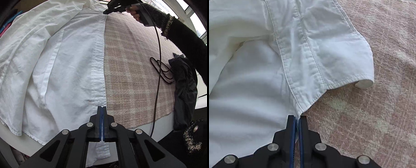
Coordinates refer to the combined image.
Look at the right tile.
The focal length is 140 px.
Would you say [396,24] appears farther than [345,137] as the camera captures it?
Yes

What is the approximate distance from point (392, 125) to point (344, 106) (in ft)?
0.171

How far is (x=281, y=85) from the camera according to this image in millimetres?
137

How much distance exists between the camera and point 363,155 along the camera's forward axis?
0.227ft

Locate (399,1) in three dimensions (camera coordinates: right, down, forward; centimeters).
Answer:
(14.5, -13.2, 16.6)

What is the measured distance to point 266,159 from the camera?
0.208 feet

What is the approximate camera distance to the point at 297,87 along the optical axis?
0.436ft

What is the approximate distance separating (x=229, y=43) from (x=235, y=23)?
28 mm

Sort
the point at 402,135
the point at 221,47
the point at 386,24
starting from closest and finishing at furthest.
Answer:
the point at 402,135 < the point at 221,47 < the point at 386,24

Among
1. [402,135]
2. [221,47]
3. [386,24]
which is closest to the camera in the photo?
[402,135]

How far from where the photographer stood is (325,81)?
0.436 ft

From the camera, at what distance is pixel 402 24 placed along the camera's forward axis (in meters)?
0.149

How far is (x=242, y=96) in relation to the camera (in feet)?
0.451

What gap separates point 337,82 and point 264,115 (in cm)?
7.7

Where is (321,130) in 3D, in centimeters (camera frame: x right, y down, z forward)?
(0.9, 4.3, 12.3)

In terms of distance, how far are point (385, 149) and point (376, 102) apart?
46mm

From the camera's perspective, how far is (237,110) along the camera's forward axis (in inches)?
5.16

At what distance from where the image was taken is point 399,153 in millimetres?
102

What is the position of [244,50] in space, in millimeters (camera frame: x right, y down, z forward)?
(-80, -40, 149)

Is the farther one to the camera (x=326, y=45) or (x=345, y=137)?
(x=326, y=45)
